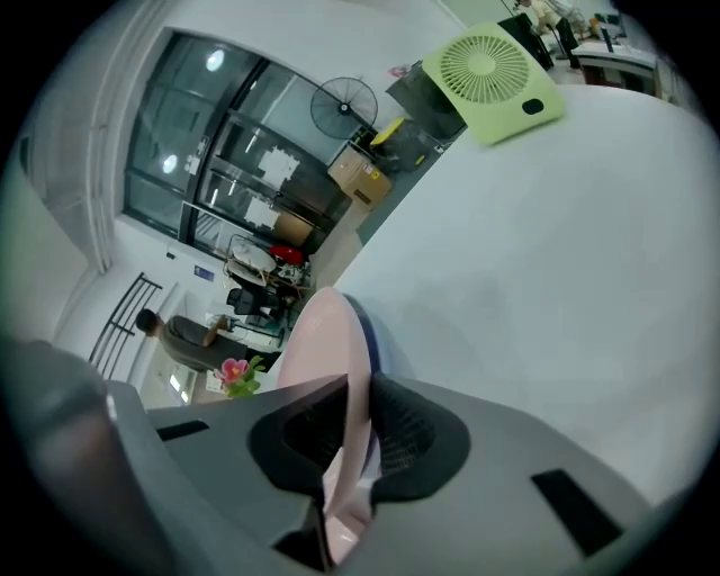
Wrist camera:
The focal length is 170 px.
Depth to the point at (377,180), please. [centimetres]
about 204.5 cm

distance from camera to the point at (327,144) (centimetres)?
about 231.4 cm

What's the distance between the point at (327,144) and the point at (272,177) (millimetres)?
about 1103 mm

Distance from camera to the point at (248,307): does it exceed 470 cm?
nope

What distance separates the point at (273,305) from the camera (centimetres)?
about 270.6 cm

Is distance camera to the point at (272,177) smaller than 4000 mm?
yep

